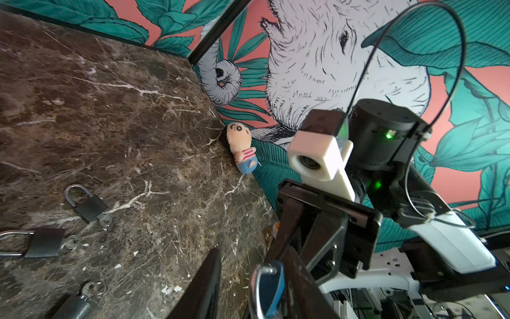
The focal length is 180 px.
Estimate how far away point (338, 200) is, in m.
0.174
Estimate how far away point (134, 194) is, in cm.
34.2
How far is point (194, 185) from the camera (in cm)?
46.3
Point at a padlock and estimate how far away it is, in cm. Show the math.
Location: (93, 206)
Opposite edges: (69, 186), (98, 215)
Size in pixels = sqrt((98 - 69)^2 + (215 - 186)^2) = 41 px
Physical size ≈ 5.9 cm
Depth = focal length * physical size / size in pixels = 180 * 5.9 / 41 = 25.9 cm
